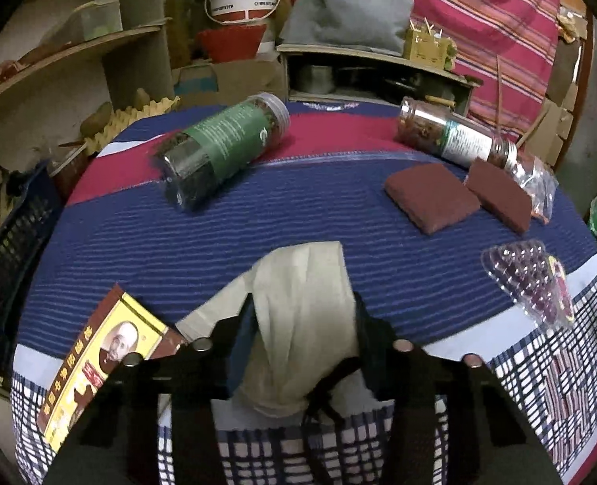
* **farther from lens, the spot at pixel (x=275, y=443) or the spot at pixel (x=163, y=383):** the spot at pixel (x=275, y=443)
* **farther from lens, the spot at pixel (x=357, y=271) or the spot at pixel (x=310, y=197):** the spot at pixel (x=310, y=197)
* **farther from lens, the spot at pixel (x=106, y=305) or the spot at pixel (x=152, y=161):** the spot at pixel (x=152, y=161)
* **estimated depth of the spot at pixel (x=286, y=405):** 0.093 meters
